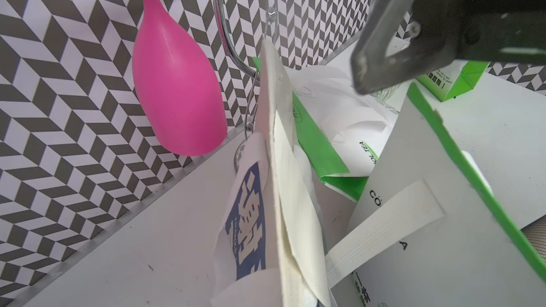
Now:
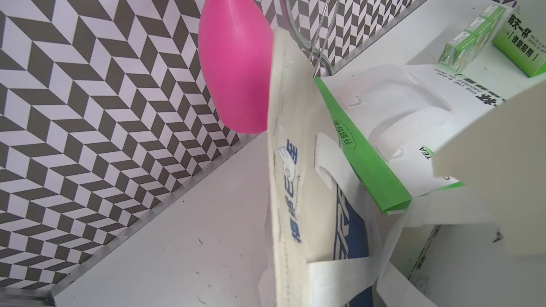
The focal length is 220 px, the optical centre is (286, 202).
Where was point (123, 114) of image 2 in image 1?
[55, 136]
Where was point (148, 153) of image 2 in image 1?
[87, 178]
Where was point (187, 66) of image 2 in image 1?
[131, 88]
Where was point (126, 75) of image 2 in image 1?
[58, 96]
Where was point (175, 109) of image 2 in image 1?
[119, 131]
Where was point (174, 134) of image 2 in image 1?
[117, 157]
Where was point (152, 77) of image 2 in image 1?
[89, 99]
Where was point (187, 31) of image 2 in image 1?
[129, 55]
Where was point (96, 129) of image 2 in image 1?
[20, 153]
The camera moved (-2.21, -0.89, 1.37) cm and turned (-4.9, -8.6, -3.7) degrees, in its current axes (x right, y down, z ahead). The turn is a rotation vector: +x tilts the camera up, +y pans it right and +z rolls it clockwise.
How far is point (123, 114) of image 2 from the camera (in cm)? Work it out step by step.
Match in image 1: (55, 136)
Lens distortion: small
With the camera's turn undone = (55, 136) rotated by (4.9, 8.6, 3.7) degrees = (115, 112)
Parallax in x = 115 − 123 = -8 px, too small to triangulate
Depth ≈ 31.9 cm
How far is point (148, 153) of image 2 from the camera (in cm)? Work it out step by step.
Match in image 1: (87, 178)
Lens distortion: small
With the camera's turn undone = (87, 178) rotated by (4.9, 8.6, 3.7) degrees = (140, 152)
Parallax in x = 140 − 148 = -8 px, too small to triangulate
Depth ≈ 37.9 cm
